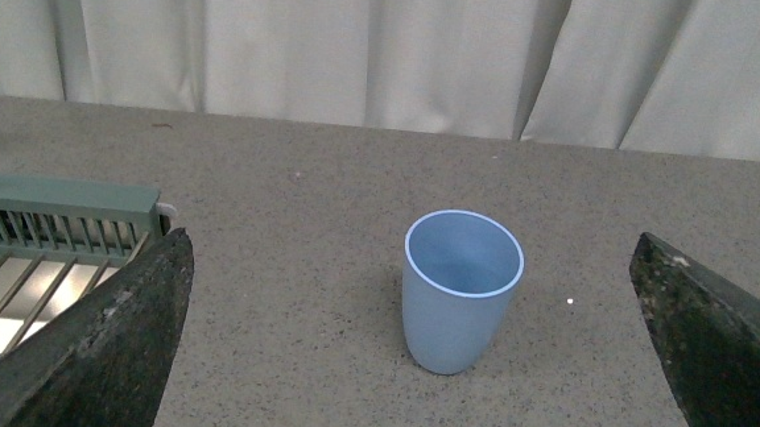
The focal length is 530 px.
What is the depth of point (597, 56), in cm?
59.0
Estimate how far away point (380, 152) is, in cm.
61.9
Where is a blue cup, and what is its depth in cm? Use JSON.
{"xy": [463, 261], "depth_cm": 39.5}
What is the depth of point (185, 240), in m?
0.097
